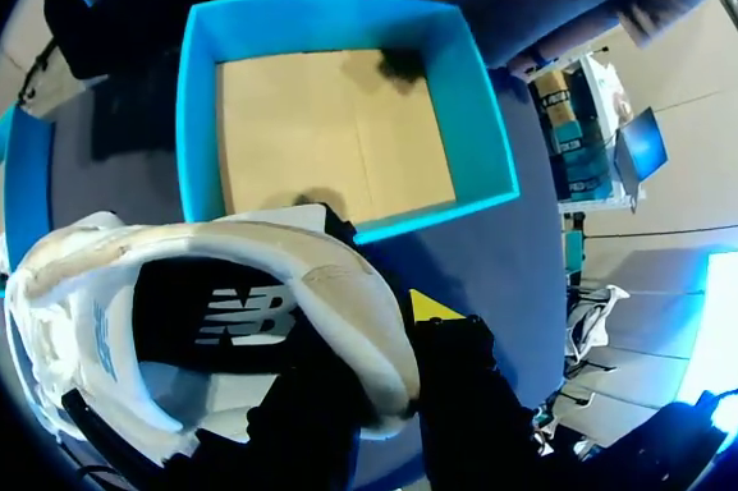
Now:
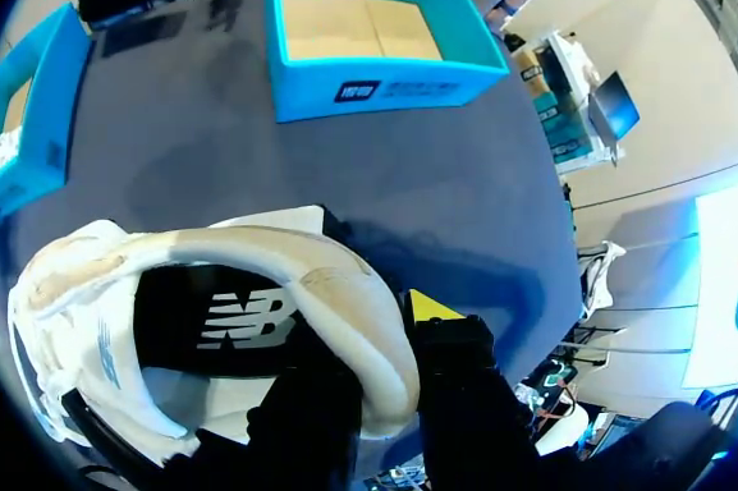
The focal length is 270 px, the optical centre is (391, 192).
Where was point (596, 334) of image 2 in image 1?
[587, 368]
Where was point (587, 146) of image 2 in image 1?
[608, 187]
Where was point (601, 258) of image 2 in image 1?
[602, 307]
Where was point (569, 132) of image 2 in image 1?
[591, 168]
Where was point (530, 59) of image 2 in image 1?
[557, 81]
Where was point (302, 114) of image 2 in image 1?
hidden
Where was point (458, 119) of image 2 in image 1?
[449, 225]
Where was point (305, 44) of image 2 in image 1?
[256, 145]
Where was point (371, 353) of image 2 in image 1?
on the gripper
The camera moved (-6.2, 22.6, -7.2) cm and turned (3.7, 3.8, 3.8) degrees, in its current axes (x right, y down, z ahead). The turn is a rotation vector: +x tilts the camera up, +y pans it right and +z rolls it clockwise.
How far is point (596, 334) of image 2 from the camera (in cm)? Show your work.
Same point in image 1: (587, 368)
Lens distortion: too large to triangulate
Depth ≈ 130.7 cm
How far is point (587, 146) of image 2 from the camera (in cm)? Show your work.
Same point in image 1: (608, 187)
Lens distortion: too large to triangulate
Depth ≈ 117.6 cm
